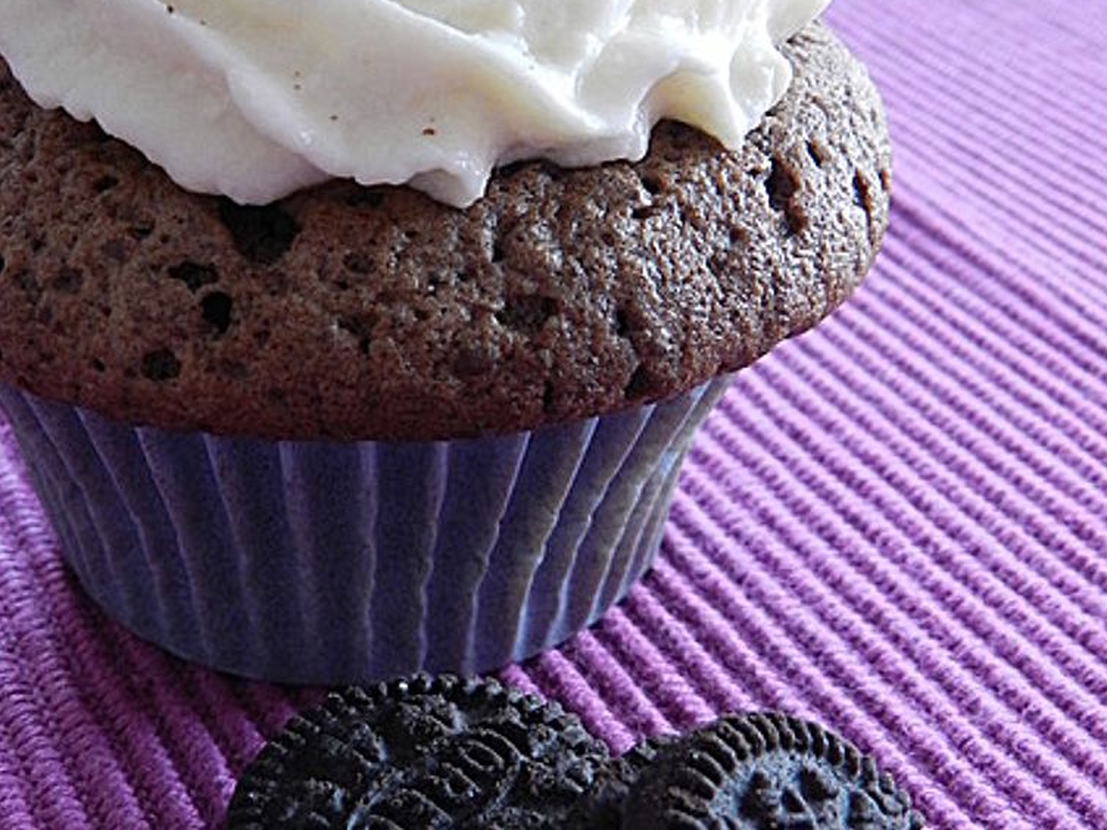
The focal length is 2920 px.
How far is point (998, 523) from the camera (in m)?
0.282
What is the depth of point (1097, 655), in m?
0.263
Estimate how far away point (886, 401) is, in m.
0.302
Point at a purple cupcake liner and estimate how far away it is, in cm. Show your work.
Position in the image: (356, 536)
Opposite edges: (62, 536), (657, 536)
Apparent span = 657 - 62 = 595 px
True span ~ 5.2 cm
Distance = focal length * true span / apparent span = 2920 * 5.2 / 595 = 25.5 cm
